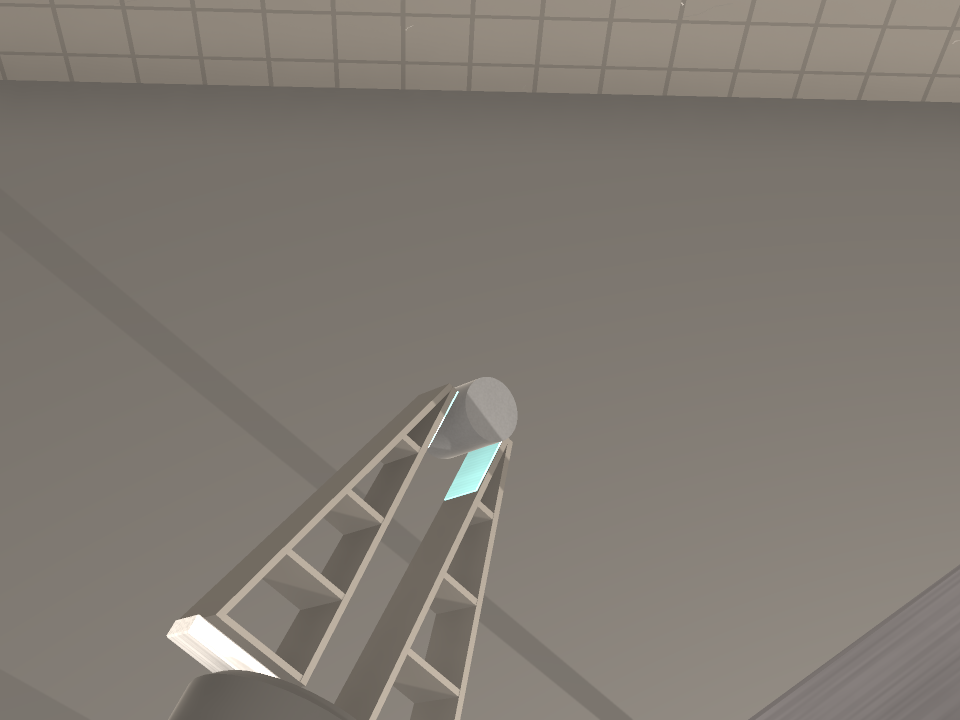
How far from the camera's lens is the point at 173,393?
2.109 ft

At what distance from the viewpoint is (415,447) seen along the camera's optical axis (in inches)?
19.07

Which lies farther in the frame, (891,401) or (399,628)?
(891,401)

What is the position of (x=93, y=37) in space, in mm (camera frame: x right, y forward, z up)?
(-170, 705, 141)

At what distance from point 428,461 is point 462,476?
0.401 feet

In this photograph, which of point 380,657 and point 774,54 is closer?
point 380,657

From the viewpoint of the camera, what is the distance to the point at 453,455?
51.4 cm

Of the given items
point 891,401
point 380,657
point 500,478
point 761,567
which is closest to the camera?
point 380,657

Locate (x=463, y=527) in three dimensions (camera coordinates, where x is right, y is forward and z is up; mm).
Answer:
(-5, 487, -51)

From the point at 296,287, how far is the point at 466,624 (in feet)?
0.761

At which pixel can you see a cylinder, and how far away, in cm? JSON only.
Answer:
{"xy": [476, 419], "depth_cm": 49.7}

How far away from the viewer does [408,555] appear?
0.609 meters

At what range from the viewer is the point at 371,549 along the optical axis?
1.518 feet

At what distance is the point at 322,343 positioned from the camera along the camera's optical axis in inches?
25.92

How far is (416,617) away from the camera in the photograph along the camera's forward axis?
46.8cm

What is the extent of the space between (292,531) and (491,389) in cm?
8.5

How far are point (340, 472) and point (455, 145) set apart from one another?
27.0 centimetres

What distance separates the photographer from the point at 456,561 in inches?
19.75
